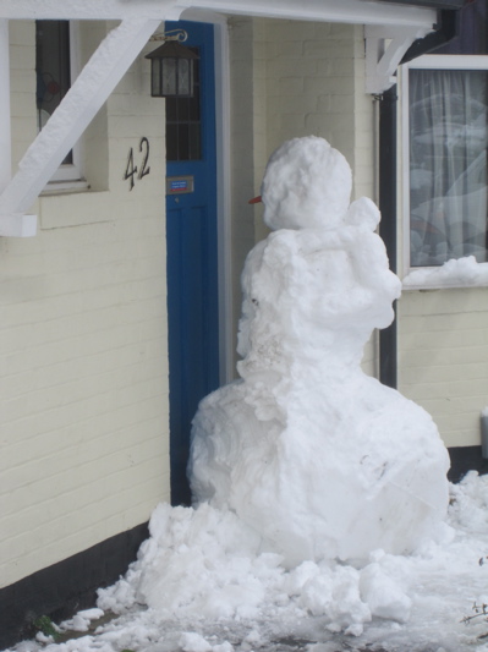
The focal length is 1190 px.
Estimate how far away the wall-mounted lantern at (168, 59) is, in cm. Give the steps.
Endpoints: (176, 29), (176, 97)
Actual size ≈ 34.8 cm
Size in the image = 97 - 29 = 68 px
Distance from the camera = focal length × actual size / size in the image = 1190 × 34.8 / 68 = 609.0 cm
